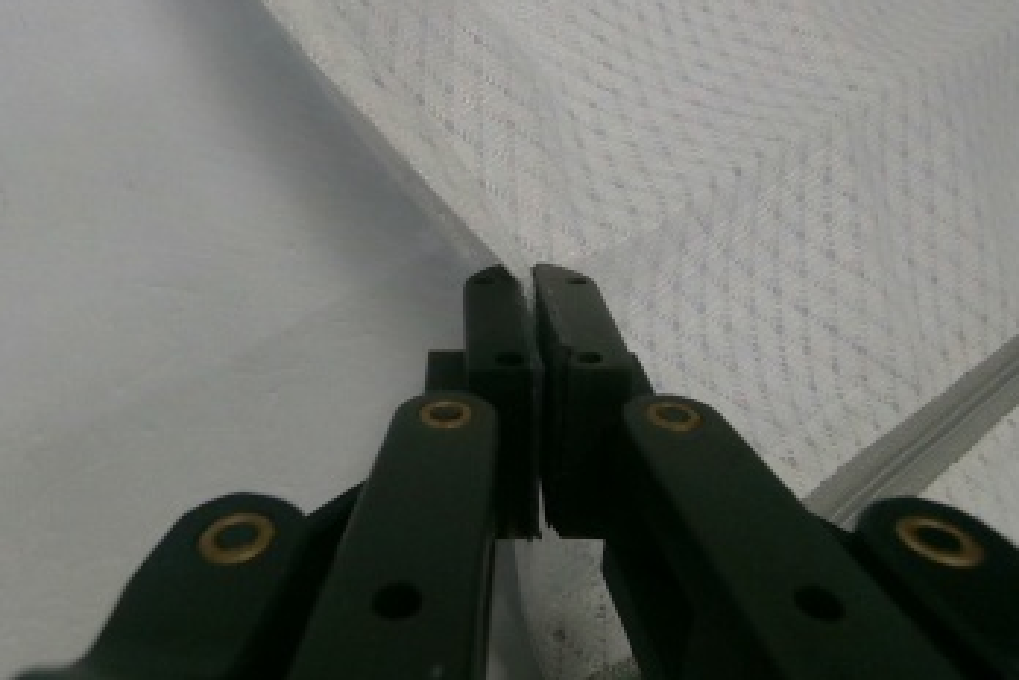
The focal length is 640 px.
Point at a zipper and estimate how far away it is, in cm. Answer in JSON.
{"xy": [958, 408], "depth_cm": 13.1}
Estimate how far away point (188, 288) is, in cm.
11.0
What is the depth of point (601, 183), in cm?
12.8
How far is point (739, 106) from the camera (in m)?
0.159
